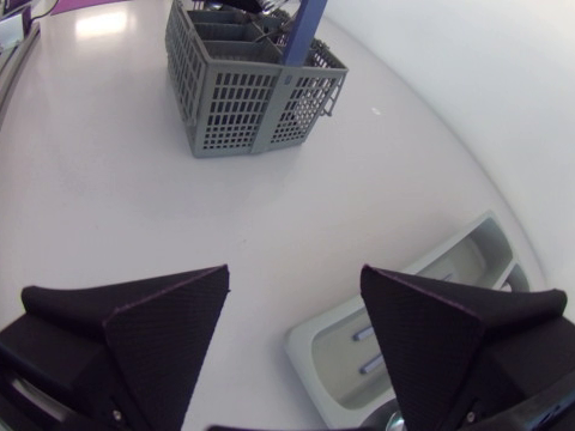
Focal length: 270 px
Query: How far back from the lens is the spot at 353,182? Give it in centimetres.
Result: 33.5 cm.
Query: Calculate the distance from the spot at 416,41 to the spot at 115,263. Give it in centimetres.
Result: 81.2 cm.
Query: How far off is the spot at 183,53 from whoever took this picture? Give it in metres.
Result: 0.232 m.
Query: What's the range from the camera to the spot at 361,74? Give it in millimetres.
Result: 549 mm.
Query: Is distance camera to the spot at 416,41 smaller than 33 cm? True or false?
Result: False.
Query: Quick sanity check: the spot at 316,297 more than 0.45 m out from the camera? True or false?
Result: False.
